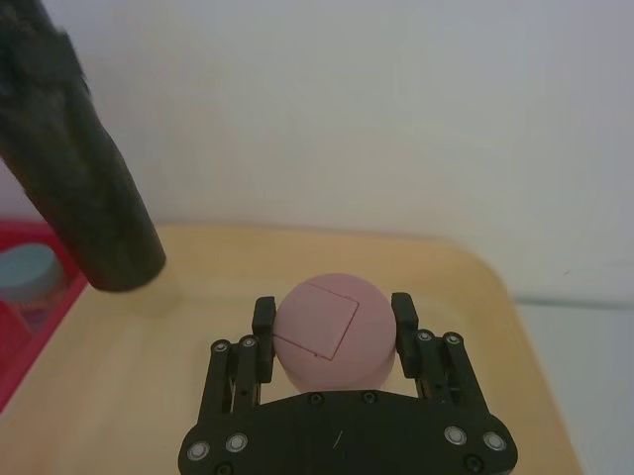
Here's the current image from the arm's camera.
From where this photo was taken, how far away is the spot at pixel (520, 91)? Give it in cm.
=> 27.1 cm
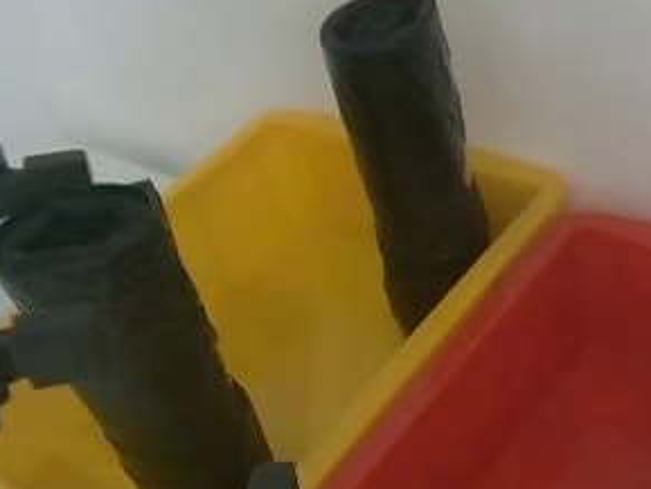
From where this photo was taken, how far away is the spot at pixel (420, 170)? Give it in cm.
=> 32.9 cm
